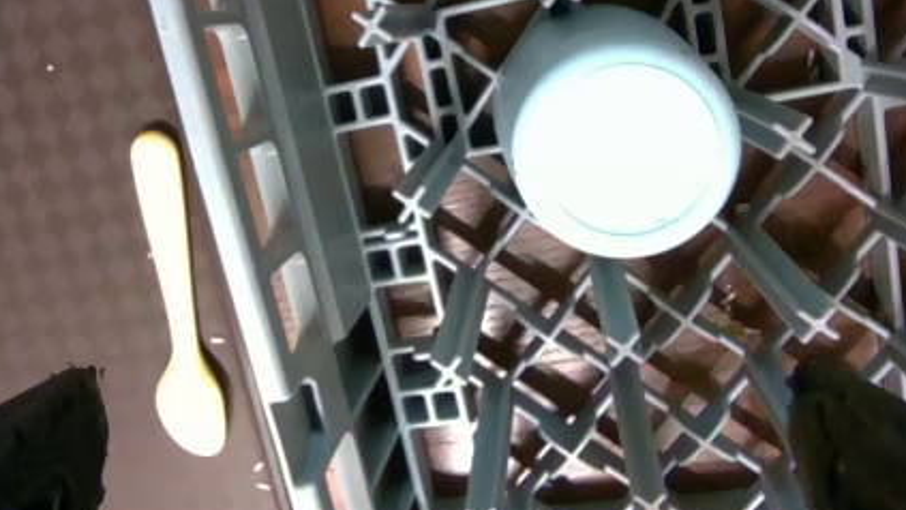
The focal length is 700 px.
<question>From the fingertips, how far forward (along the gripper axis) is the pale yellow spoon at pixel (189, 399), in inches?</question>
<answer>7in</answer>
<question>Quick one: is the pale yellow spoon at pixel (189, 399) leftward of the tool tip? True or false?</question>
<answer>True</answer>
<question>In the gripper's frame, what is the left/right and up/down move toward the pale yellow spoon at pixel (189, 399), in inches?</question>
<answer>Left 5in; down 6in</answer>
